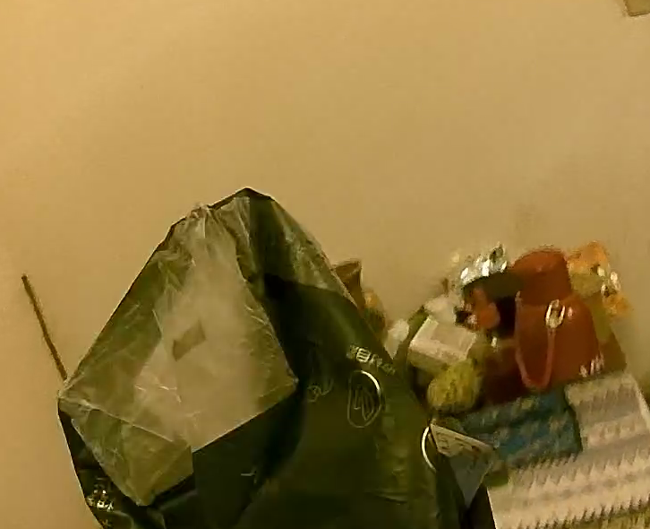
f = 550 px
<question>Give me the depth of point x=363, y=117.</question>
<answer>88.0 cm</answer>
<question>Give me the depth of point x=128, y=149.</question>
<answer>99.3 cm</answer>
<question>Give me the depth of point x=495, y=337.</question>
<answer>66.1 cm</answer>
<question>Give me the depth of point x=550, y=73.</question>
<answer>78.0 cm</answer>
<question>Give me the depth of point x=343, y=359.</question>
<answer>9.9 cm</answer>
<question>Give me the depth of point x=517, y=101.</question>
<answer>81.0 cm</answer>
